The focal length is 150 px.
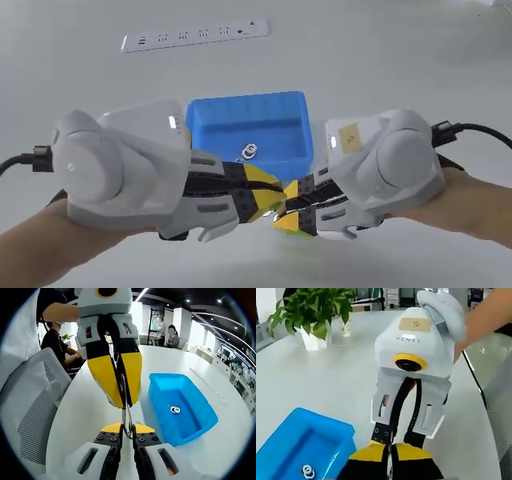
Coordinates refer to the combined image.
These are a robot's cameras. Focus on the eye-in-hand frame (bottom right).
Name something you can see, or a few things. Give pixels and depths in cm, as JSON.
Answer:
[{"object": "potted plant", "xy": [312, 303], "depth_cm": 41.5}]

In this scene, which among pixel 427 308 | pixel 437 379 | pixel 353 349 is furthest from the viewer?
pixel 353 349

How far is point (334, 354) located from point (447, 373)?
50.1 centimetres

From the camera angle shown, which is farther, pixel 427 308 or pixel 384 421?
pixel 384 421

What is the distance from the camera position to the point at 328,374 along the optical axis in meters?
0.421

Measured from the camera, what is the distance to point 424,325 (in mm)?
105

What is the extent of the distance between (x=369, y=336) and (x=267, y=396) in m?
0.538

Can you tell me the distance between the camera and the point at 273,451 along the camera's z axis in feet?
0.555

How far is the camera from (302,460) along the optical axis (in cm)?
19.3

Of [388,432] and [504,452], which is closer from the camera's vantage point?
[388,432]

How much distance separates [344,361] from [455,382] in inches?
13.84

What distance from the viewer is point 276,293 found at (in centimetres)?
191.5

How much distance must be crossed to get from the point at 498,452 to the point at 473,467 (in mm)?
79

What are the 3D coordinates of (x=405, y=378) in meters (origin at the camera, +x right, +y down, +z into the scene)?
(0.025, -0.007, 0.168)

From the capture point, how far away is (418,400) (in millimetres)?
159

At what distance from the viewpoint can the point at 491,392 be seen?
0.286m

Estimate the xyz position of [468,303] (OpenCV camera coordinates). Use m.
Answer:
(3.351, -3.182, 4.581)

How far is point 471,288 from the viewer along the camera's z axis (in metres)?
4.168
